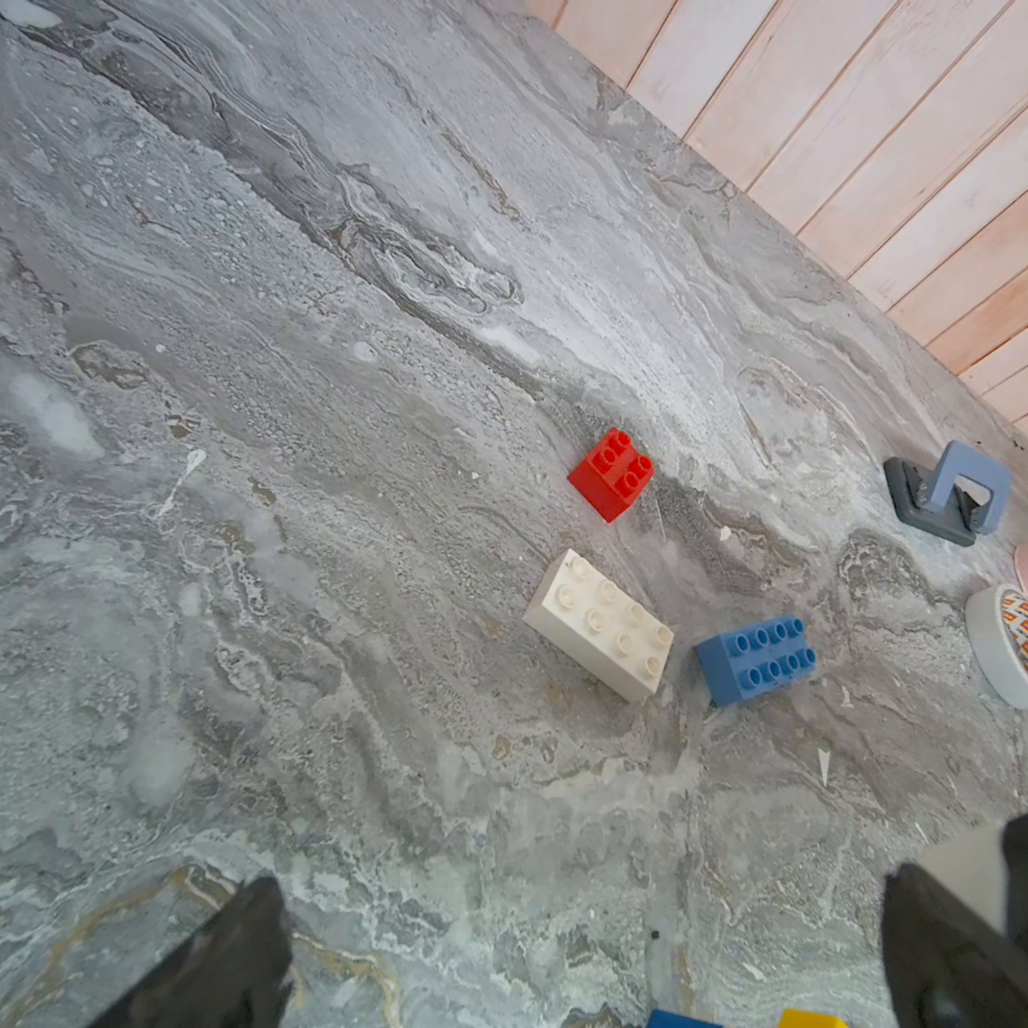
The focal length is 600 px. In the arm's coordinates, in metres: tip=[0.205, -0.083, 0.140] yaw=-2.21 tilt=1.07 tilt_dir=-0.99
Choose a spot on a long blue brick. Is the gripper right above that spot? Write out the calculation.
Long blue brick: at (757, 659)
Spot straight below the gripper: (369, 900)
Error right in the picture ≈ 0.171 m
Error up in the picture ≈ 0.100 m
Picture right, in the arm's axes = (cos(yaw), sin(yaw)) = (cos(-2.21), sin(-2.21)) = (-0.597, -0.803)
Picture up, in the arm's axes = (-sin(yaw), cos(yaw)) = (0.803, -0.597)
Move = error right × picture right + error up × picture up = 0.171 × (-0.597, -0.803) + 0.100 × (0.803, -0.597) = (-0.022, -0.197) m
Target = tip + move = (0.205, -0.083) + (-0.022, -0.197) = (0.183, -0.280) m
Length of the move = √((-0.022)² + (-0.197)²) = 0.198 m
Lined up (within 0.02 m)? 0.198 ≥ 0.02, so no
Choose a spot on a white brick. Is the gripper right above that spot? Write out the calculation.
White brick: at (603, 623)
Spot straight below the gripper: (369, 900)
Error right in the picture ≈ 0.077 m
Error up in the picture ≈ 0.097 m
Picture right, in the arm's axes = (cos(yaw), sin(yaw)) = (cos(-2.21), sin(-2.21)) = (-0.597, -0.803)
Picture up, in the arm's axes = (-sin(yaw), cos(yaw)) = (0.803, -0.597)
Move = error right × picture right + error up × picture up = 0.077 × (-0.597, -0.803) + 0.097 × (0.803, -0.597) = (0.032, -0.120) m
Target = tip + move = (0.205, -0.083) + (0.032, -0.120) = (0.237, -0.203) m
Length of the move = √(0.032² + (-0.120)²) = 0.124 m
Lined up (within 0.02 m)? 0.124 ≥ 0.02, so no
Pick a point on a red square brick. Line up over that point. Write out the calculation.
Red square brick: at (612, 473)
Spot straight below the gripper: (369, 900)
Error right in the picture ≈ 0.084 m
Error up in the picture ≈ 0.175 m
Picture right, in the arm's axes = (cos(yaw), sin(yaw)) = (cos(-2.21), sin(-2.21)) = (-0.597, -0.803)
Picture up, in the arm's axes = (-sin(yaw), cos(yaw)) = (0.803, -0.597)
Move = error right × picture right + error up × picture up = 0.084 × (-0.597, -0.803) + 0.175 × (0.803, -0.597) = (0.090, -0.172) m
Target = tip + move = (0.205, -0.083) + (0.090, -0.172) = (0.295, -0.255) m
Length of the move = √(0.090² + (-0.172)²) = 0.194 m
Already lined up (within 0.02 m)? 0.194 ≥ 0.02, so no
